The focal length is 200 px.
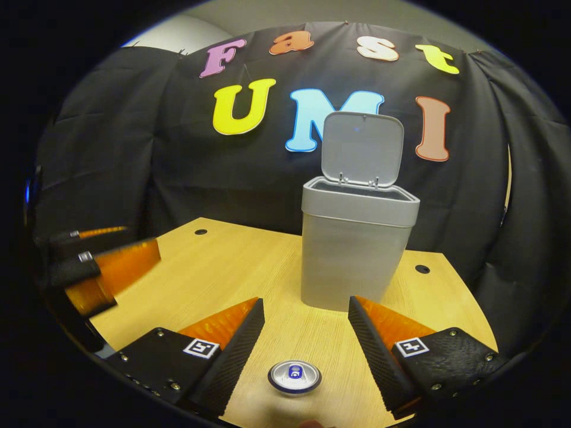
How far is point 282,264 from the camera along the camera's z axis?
1.732ft

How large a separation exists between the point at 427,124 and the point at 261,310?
772 mm

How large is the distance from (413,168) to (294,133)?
0.454 meters

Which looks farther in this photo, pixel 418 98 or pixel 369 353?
pixel 418 98

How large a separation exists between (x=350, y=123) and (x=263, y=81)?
51.8 cm

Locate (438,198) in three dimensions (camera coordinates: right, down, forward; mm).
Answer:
(580, -75, 545)

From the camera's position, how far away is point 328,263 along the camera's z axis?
317 millimetres

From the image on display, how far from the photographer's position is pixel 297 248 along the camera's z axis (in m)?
0.619

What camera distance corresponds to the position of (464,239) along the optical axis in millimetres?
527

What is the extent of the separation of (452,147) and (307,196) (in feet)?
2.194

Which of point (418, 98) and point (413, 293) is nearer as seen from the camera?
point (413, 293)

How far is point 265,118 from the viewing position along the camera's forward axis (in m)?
0.649

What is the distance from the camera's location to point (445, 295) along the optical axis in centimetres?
33.0

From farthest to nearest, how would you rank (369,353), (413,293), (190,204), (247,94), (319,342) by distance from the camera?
(190,204) > (247,94) > (413,293) > (319,342) > (369,353)

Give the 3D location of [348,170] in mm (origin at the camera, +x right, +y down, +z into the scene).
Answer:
(149, -121, 428)

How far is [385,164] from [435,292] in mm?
419

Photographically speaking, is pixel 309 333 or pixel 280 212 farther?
pixel 280 212

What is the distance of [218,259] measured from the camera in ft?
1.769

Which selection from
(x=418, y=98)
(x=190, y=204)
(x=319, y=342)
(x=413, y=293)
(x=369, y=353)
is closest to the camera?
(x=369, y=353)

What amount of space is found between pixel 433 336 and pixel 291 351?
296mm

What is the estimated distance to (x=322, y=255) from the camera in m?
0.315

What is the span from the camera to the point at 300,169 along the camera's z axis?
0.673 meters

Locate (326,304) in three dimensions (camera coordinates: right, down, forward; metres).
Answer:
(0.084, 0.220, 0.354)
